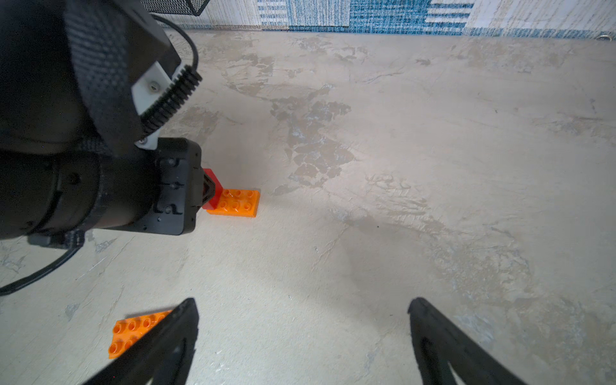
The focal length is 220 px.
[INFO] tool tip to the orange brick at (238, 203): 19.7 centimeters
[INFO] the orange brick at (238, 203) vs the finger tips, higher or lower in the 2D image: higher
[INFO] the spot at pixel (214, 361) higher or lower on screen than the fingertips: lower
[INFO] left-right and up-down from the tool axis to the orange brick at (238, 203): 8.4 centimeters left, 4.7 centimeters down
